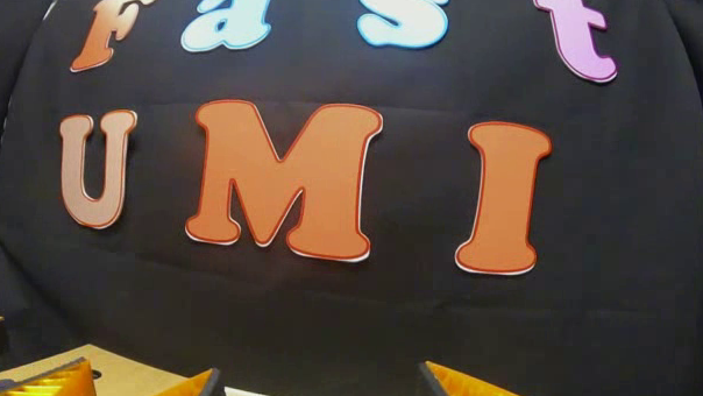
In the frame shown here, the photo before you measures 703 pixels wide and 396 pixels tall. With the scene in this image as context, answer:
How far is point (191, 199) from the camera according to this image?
2.312 ft

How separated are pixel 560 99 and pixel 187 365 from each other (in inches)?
40.10

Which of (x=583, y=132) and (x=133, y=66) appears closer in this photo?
(x=583, y=132)

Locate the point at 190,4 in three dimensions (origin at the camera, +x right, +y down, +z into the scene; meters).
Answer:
(-0.366, -0.537, 0.723)

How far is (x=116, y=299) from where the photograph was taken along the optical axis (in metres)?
0.734

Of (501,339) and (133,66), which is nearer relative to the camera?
(501,339)

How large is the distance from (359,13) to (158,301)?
2.689 ft

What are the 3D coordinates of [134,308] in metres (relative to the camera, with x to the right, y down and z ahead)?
(-0.500, 0.290, 0.729)

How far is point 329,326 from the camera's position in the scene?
0.679 metres

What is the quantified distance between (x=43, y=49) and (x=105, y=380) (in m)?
1.088

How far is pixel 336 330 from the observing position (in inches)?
26.67

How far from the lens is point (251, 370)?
2.298 feet

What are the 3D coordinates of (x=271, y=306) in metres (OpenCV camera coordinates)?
(-0.153, 0.242, 0.691)

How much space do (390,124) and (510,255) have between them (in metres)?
0.345

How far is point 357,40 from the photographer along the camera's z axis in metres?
0.674

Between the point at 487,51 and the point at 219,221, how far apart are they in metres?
0.646

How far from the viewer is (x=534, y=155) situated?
624mm

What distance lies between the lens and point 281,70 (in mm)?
690

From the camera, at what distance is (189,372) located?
71.9 centimetres

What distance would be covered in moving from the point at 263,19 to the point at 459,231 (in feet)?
2.050
